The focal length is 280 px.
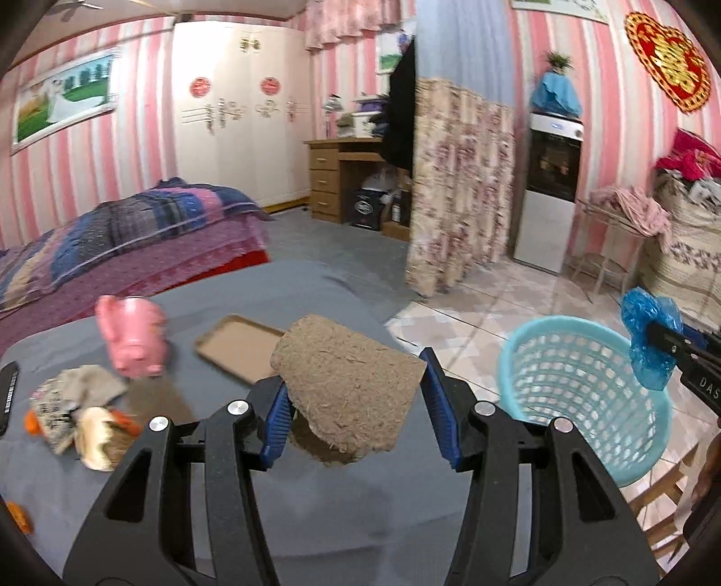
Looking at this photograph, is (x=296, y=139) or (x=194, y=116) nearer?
(x=194, y=116)

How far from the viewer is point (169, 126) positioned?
1902mm

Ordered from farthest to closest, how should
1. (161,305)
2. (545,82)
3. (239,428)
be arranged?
(545,82)
(161,305)
(239,428)

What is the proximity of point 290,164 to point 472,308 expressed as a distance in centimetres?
242.3

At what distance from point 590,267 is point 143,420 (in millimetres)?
2232

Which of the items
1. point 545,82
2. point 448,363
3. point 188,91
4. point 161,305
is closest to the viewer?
point 161,305

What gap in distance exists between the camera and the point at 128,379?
8.32 inches

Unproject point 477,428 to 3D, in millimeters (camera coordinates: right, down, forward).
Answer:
(34, 41, 68)

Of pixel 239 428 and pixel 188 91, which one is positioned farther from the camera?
pixel 188 91

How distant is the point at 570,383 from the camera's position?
0.321 meters

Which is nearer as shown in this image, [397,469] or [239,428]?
[239,428]

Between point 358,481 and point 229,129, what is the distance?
278.0cm

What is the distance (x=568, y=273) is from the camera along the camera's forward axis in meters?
1.540

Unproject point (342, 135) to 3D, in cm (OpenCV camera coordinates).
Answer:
(-16.4, -143.5, 237.1)

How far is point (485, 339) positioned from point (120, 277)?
148.4 cm

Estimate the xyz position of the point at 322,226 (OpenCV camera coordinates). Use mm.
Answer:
(-320, -516, 2328)

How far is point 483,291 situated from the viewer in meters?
1.358

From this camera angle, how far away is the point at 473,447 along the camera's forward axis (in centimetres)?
6.1

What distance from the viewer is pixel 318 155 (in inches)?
86.81

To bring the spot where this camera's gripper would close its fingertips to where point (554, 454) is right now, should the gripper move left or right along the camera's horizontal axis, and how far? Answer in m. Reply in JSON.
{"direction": "right", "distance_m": 0.051}

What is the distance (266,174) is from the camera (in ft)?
8.430

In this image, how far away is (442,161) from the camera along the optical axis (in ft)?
3.051

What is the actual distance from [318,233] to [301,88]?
1811mm

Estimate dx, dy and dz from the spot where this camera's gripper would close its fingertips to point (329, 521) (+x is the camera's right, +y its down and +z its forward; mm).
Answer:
(-20, 120, 3)

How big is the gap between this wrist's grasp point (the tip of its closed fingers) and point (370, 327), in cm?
18.9

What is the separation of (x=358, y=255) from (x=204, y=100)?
2.009 metres

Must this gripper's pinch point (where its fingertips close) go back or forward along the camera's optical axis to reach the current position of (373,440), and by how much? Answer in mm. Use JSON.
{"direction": "back", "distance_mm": 50}
